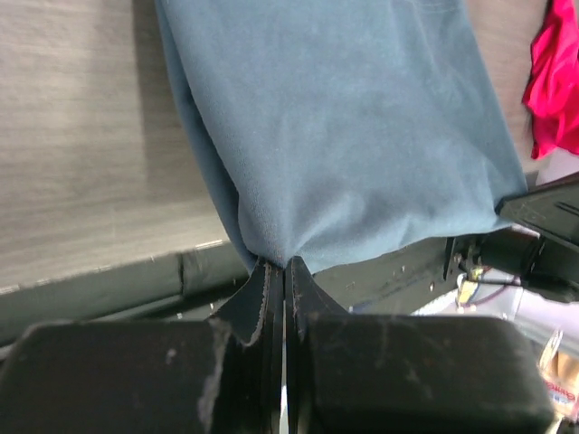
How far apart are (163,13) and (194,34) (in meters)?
0.017

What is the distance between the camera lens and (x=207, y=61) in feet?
0.530

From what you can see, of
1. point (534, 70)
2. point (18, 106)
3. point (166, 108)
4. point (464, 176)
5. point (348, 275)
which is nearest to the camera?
point (18, 106)

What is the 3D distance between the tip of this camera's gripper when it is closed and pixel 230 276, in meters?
0.102

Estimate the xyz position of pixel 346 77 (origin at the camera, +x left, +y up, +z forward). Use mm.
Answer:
(-36, 91, 227)

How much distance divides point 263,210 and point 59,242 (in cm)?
10.3

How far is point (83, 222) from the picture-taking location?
171 mm

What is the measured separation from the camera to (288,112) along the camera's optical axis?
197mm

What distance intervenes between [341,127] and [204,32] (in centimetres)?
9.4

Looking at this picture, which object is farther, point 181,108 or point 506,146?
point 506,146

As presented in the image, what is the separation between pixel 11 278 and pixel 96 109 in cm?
8.5

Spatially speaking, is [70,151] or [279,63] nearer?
[70,151]

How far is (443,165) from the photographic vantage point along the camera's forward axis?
24.1 centimetres

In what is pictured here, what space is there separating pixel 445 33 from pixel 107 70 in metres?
0.246

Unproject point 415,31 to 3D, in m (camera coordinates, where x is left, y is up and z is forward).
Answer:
(-0.090, 0.136, 0.254)

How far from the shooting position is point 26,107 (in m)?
0.145

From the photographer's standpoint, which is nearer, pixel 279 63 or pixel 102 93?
pixel 102 93

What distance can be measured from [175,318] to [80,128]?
0.121 m

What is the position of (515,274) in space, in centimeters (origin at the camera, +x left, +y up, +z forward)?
(-28.7, -7.1, 44.9)

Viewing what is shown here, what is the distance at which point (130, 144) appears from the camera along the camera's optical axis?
17.5cm

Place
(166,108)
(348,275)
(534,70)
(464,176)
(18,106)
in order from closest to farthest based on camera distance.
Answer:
(18,106)
(166,108)
(464,176)
(348,275)
(534,70)

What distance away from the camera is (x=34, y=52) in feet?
0.465

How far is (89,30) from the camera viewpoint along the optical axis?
0.151m

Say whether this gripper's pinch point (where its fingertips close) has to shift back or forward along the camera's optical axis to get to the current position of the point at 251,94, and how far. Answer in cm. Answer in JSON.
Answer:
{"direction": "forward", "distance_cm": 3.2}

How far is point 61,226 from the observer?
0.543ft

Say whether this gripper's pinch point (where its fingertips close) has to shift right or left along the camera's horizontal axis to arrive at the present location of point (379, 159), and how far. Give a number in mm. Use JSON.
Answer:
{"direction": "right", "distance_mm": 60}

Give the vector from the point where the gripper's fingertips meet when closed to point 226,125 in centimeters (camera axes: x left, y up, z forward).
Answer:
(2.4, 5.9, 0.6)
